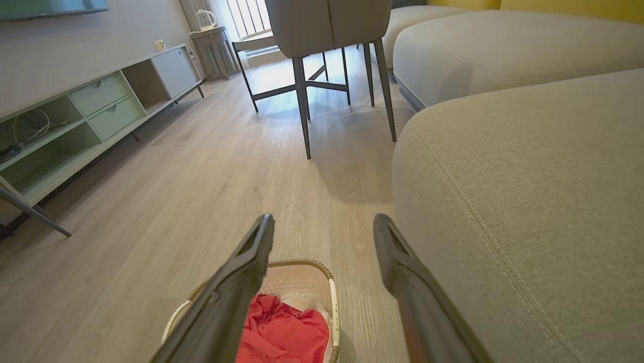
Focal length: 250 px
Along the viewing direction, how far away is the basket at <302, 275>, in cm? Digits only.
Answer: 51.4
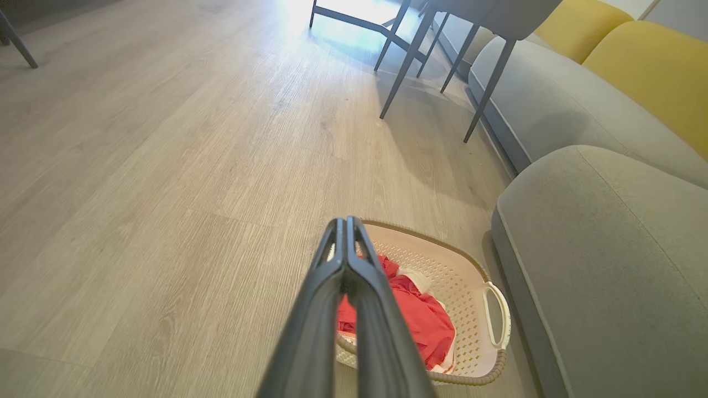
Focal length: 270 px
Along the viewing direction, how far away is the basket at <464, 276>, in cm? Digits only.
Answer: 51.8
